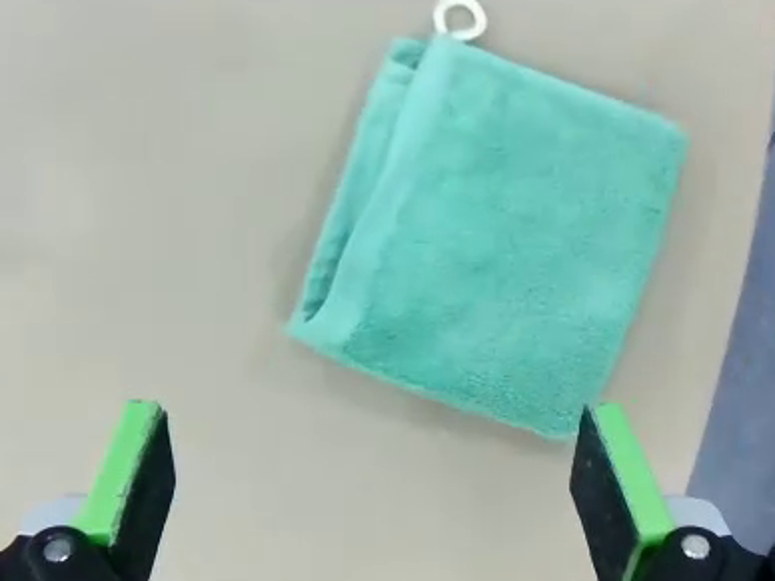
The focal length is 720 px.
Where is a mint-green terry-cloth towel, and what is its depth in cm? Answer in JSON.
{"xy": [488, 244], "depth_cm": 37.1}
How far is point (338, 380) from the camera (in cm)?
39.2
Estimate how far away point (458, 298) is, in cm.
36.9
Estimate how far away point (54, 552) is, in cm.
8.8
